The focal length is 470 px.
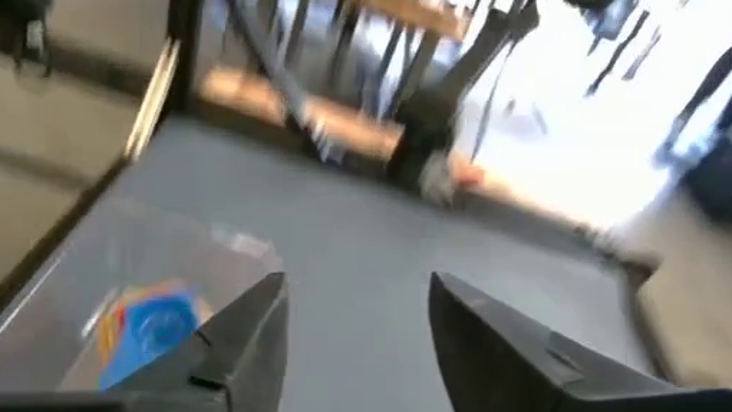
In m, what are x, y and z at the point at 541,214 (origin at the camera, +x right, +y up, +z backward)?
(0.275, -0.014, -0.762)

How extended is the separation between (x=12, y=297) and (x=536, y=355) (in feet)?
1.53

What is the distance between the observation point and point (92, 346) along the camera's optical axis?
377 millimetres

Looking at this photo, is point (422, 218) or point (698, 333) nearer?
point (422, 218)

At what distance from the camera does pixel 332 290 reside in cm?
51.5

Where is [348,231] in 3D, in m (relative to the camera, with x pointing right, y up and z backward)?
(-0.024, -0.033, -0.595)

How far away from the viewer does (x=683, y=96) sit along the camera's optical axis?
3.25m

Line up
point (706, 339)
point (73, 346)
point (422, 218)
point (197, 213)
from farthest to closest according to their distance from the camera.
point (706, 339) > point (422, 218) > point (197, 213) > point (73, 346)

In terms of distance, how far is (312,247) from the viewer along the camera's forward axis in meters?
0.55

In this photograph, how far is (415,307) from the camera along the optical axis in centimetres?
53.6

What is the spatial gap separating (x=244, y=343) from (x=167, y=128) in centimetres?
63.2

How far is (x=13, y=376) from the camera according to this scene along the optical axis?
339 millimetres

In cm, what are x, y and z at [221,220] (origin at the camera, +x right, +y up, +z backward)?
(-17.0, -1.7, -53.7)

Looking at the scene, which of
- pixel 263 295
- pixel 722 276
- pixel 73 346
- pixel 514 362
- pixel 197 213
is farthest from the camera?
pixel 722 276

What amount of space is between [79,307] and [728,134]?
3.79m

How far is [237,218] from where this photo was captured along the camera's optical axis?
548 millimetres

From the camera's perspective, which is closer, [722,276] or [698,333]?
[698,333]

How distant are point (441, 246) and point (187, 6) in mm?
504

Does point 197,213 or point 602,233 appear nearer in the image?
point 197,213

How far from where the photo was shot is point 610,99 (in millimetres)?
3328

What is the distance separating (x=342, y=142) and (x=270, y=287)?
2.126ft

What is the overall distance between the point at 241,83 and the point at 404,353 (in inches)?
20.86

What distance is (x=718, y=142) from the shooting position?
3169mm
